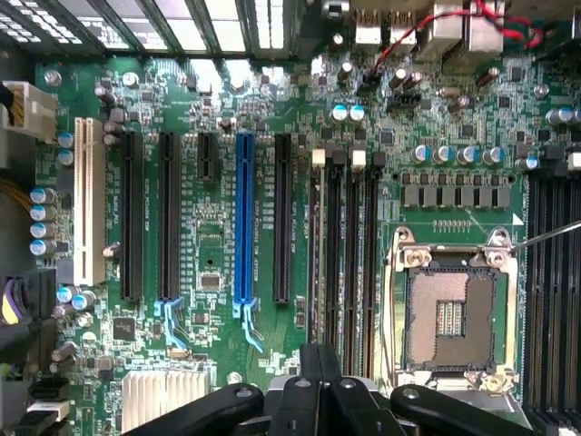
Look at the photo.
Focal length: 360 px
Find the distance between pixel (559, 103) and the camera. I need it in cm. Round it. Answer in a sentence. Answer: The distance between the lens and pixel (559, 103) is 20 cm.
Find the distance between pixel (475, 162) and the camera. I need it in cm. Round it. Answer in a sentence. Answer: The distance between the lens and pixel (475, 162) is 20 cm.
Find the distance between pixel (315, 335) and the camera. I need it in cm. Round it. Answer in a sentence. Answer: The distance between the lens and pixel (315, 335) is 20 cm.
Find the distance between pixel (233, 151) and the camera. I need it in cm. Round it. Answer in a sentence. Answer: The distance between the lens and pixel (233, 151) is 20 cm.
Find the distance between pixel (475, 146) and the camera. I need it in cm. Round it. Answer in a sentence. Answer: The distance between the lens and pixel (475, 146) is 20 cm.
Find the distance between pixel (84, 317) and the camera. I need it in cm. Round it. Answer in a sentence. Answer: The distance between the lens and pixel (84, 317) is 19 cm.
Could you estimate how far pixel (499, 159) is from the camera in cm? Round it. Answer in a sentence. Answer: Looking through the camera, pixel (499, 159) is about 19 cm away.
